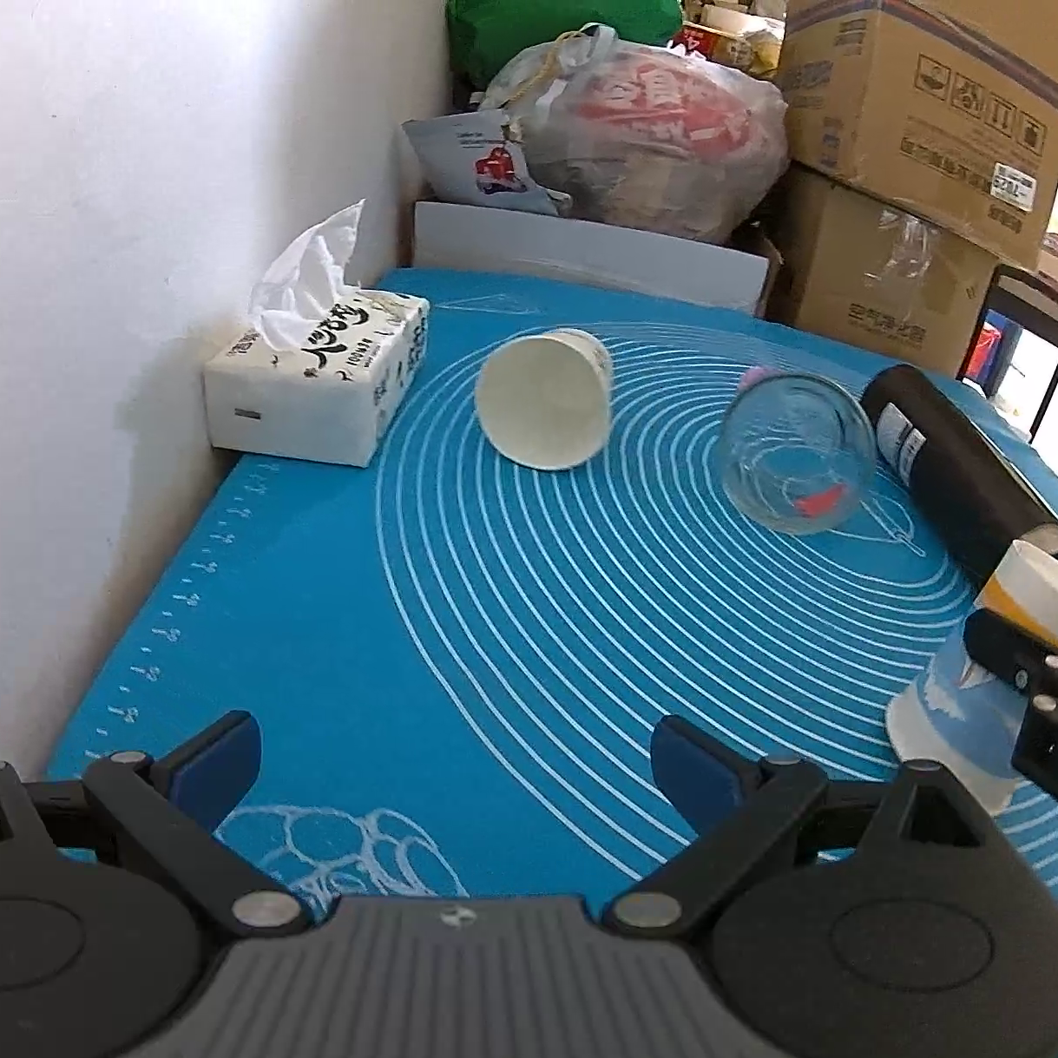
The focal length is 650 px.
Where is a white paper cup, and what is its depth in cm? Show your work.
Pixel: (546, 400)
Edges: (474, 399), (611, 399)
Size in the image = 611 − 474 = 137 px
True size ≈ 6.7 cm
Distance = focal length × true size / size in the image = 650 × 6.7 / 137 = 31.8 cm
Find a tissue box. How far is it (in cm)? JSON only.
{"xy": [320, 383], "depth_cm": 29.1}
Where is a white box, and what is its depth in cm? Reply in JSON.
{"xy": [589, 253], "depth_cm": 57.9}
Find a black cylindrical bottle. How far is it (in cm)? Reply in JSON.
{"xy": [962, 465], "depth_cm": 29.3}
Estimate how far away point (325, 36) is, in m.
0.317
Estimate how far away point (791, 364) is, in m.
0.501
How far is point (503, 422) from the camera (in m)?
0.319
